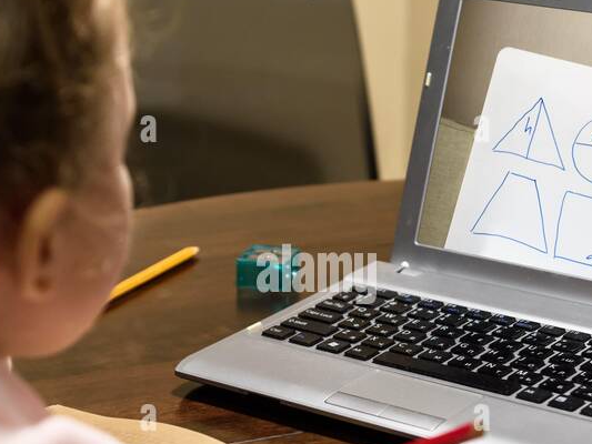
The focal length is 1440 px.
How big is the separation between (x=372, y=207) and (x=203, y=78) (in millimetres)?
457

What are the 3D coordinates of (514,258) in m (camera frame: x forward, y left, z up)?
(1.17, -0.18, -0.03)

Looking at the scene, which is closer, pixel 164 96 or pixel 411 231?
pixel 411 231

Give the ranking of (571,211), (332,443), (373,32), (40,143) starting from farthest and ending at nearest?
(373,32) → (571,211) → (332,443) → (40,143)

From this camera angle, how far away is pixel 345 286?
120 cm

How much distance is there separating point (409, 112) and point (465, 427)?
7.54 feet

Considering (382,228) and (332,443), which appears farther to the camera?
(382,228)

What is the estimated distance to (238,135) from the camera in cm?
192

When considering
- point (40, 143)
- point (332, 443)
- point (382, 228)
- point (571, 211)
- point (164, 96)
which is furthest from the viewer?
point (164, 96)

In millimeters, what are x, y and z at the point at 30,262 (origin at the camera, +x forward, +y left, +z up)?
(616, 113, -17)

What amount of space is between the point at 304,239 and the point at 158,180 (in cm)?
49

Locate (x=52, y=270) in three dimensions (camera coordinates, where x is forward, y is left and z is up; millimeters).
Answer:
(636, 107, -21)

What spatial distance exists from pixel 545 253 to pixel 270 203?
1.52 ft

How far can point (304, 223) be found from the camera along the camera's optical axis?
1.48 meters

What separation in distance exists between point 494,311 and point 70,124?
0.58 m

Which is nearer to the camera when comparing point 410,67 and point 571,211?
point 571,211

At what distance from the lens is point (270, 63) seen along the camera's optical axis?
195 centimetres

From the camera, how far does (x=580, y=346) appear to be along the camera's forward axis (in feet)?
3.47

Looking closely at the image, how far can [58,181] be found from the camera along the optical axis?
62 centimetres

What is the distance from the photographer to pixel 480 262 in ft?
3.90

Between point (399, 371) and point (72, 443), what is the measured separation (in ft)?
1.59

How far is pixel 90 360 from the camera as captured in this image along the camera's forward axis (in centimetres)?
111

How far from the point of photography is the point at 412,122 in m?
3.09
